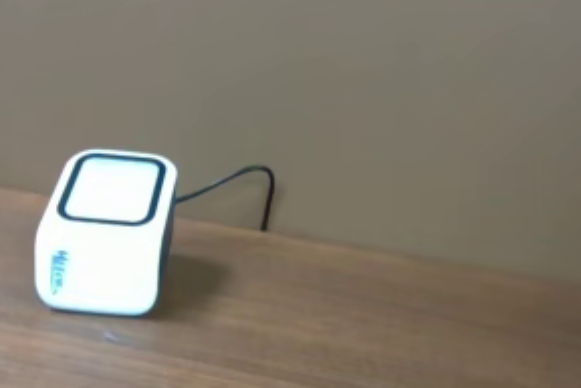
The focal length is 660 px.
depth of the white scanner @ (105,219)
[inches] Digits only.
18.7
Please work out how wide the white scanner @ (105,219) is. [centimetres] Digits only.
9.4
